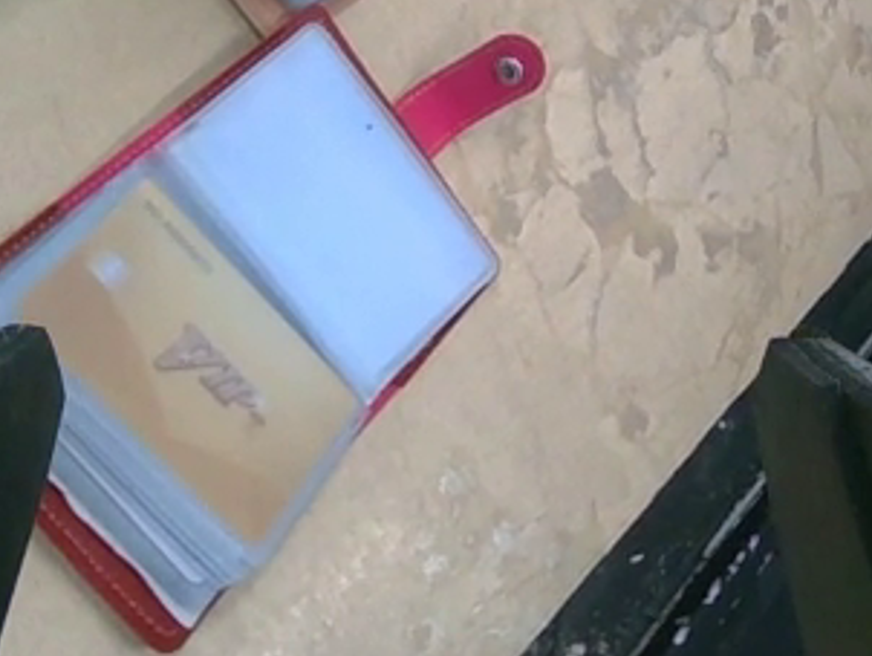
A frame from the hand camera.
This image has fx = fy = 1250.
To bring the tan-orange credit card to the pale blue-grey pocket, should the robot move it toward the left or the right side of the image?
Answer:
right
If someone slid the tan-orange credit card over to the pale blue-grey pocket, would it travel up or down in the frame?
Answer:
up
